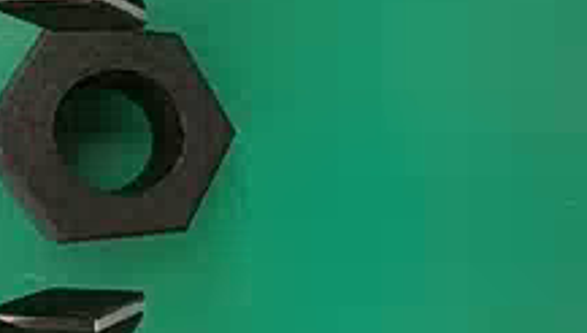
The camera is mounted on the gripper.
(1) Tell me how far into the scene the nut at (25, 139) sits, measured from the camera. [mm]
Solution: 237 mm
(2) Are the camera and the spot at (52, 231) separated by more than 100 mm? (Y/N)
Solution: Y
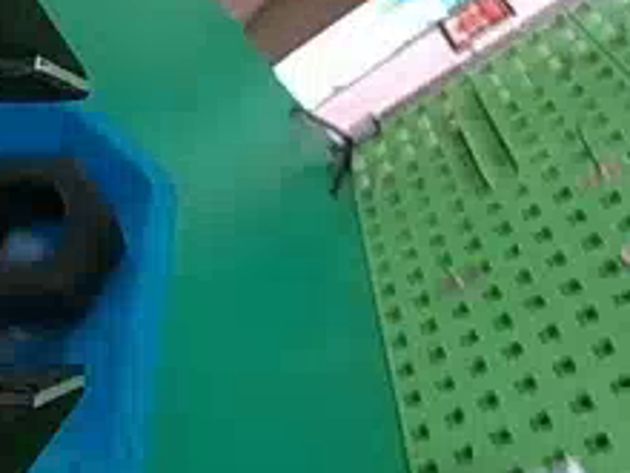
(3) Tell me how far into the scene the bin at (158, 213) sits, measured from the camera. [mm]
Solution: 401 mm
(4) Are the camera and the spot at (250, 61) separated by more than 2000 mm? (Y/N)
Solution: N
